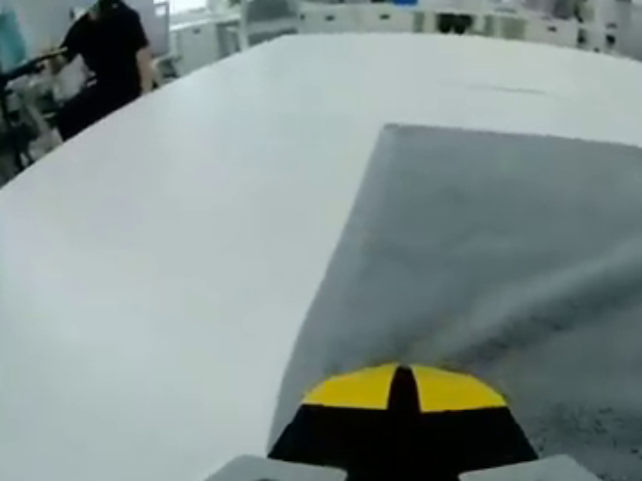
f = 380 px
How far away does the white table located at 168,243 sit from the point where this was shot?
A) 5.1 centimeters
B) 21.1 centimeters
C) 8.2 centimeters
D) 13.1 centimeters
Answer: B
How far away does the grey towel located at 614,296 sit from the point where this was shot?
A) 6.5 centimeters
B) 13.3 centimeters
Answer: B
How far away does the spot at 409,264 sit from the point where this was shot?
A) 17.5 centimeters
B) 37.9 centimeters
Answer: A
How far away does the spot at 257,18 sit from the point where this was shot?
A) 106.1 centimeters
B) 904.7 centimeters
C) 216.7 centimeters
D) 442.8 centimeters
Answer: C
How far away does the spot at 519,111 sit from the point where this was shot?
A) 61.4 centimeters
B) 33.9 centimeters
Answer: B
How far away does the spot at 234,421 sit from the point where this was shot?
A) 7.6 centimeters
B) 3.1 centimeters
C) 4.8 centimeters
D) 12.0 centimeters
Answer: D
